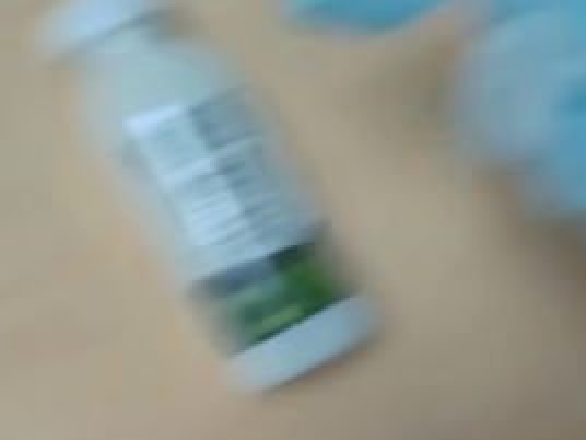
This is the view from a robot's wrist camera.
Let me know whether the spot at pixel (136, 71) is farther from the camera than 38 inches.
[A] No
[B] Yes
[A]
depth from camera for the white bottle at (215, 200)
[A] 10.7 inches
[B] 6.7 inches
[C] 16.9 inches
[C]
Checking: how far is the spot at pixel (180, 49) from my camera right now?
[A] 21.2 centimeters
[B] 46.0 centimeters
[B]
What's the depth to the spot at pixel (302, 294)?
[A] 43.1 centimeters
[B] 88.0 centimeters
[A]
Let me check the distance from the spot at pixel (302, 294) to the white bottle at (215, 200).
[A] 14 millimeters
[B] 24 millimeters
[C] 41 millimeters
[C]
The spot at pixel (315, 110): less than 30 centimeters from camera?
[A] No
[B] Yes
[A]
